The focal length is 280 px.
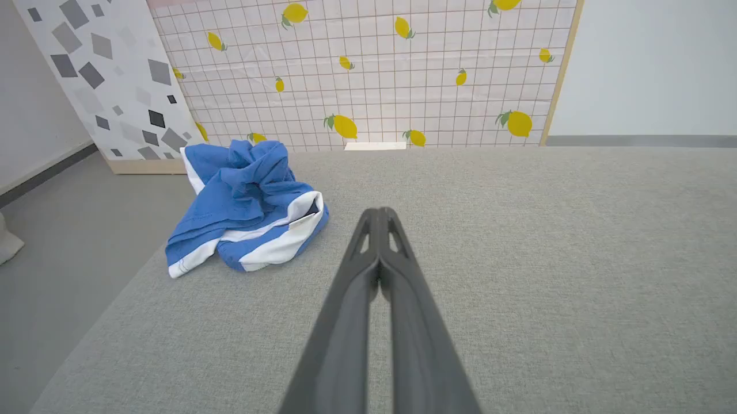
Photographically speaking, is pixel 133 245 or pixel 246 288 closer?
pixel 246 288

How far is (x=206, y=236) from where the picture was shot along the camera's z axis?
0.995 ft

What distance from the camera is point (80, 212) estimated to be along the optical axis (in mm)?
1086

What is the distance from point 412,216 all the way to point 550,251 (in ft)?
0.472

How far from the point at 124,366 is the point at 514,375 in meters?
0.321

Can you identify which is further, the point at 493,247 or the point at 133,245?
the point at 133,245

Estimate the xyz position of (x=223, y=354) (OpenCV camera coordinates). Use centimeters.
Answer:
(-12.1, 13.4, 23.1)

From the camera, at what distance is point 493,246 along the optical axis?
0.284 m

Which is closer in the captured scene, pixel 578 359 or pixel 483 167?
pixel 578 359

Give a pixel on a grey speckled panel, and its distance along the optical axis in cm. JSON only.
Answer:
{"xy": [103, 74], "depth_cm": 97.7}

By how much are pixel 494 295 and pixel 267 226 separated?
0.786 ft

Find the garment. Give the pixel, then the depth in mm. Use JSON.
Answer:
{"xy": [248, 210], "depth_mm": 315}

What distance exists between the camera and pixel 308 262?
11.58 inches

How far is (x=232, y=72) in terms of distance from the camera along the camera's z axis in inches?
36.43

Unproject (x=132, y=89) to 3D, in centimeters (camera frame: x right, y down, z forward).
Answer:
(-86.4, -39.0, 100.3)

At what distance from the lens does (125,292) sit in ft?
1.023

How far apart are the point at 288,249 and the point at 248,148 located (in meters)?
0.126

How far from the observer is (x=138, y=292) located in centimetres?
30.1

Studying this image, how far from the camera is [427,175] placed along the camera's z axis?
40.6 centimetres
